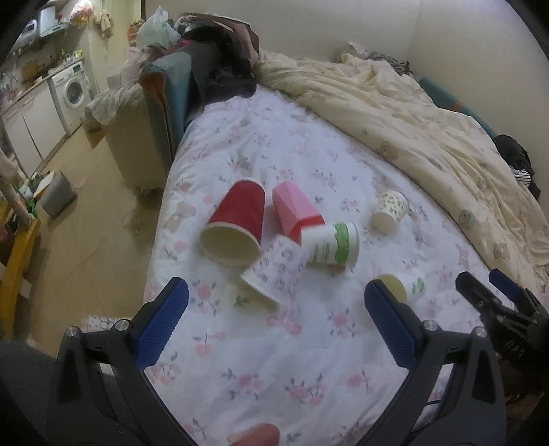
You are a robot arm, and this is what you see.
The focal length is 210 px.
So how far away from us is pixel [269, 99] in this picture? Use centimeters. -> Roughly 68.6 cm
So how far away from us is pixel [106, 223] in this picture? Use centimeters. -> Roughly 84.1 cm
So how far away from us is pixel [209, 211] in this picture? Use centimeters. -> Roughly 34.0 cm
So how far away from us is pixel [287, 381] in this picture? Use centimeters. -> Roughly 20.7 cm
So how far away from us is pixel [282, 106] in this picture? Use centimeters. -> Roughly 65.3 cm
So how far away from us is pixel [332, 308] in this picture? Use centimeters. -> Roughly 28.3 cm
